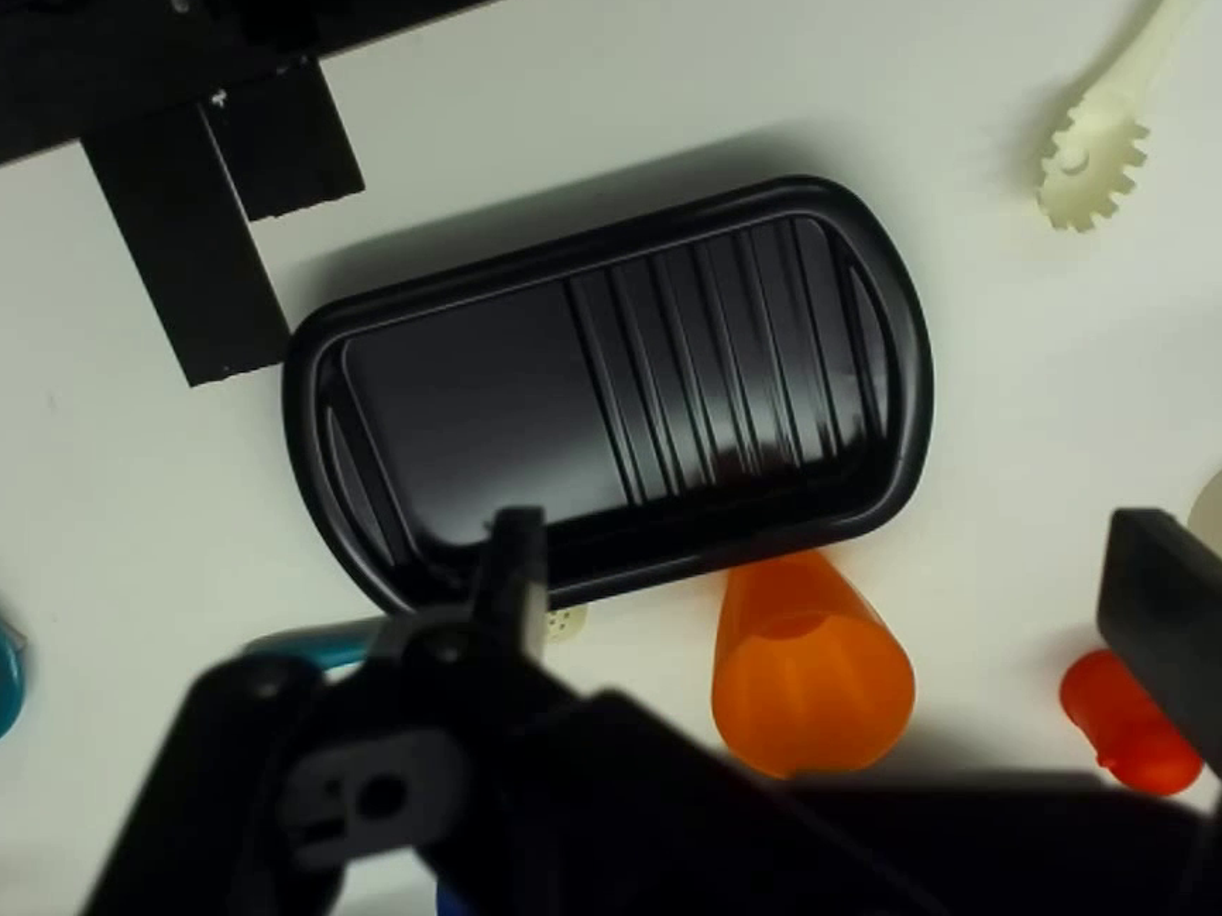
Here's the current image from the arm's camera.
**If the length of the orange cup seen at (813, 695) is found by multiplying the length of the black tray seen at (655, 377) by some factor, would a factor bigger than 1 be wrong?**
Yes.

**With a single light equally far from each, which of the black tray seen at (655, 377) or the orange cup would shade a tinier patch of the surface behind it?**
The orange cup.

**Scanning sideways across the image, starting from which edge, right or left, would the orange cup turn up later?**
Left.

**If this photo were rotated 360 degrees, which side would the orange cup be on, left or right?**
Right.

